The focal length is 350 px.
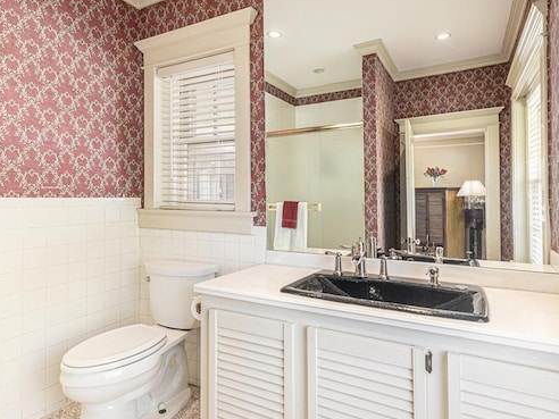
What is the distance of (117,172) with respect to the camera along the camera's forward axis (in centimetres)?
242

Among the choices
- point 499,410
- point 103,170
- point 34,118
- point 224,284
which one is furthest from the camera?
point 103,170

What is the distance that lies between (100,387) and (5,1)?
2.00 m

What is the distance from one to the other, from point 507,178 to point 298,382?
1.25 metres

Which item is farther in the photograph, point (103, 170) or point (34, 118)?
point (103, 170)

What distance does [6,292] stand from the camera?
1.88 metres

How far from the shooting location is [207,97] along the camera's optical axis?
2319 millimetres

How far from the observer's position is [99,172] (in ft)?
7.57

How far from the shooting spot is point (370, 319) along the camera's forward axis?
1.22m

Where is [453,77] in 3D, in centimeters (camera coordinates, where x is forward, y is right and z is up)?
(160, 82, 62)

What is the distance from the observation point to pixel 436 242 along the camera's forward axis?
5.45 ft

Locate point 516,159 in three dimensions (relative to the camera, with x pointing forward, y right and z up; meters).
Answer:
(1.51, 1.05, 0.22)

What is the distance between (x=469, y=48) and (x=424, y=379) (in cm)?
144

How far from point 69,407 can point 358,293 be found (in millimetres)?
1861

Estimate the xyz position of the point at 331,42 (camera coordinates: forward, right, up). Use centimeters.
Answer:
(185, 28, 91)

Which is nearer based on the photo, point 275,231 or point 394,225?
point 394,225

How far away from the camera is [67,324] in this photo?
215 centimetres

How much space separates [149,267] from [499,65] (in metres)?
2.17

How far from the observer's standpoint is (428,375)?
1.14 metres

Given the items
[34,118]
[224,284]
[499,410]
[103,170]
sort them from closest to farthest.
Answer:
1. [499,410]
2. [224,284]
3. [34,118]
4. [103,170]

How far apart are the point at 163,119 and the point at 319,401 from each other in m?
2.06

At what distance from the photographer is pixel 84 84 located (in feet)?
7.22

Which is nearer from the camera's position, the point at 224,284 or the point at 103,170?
the point at 224,284
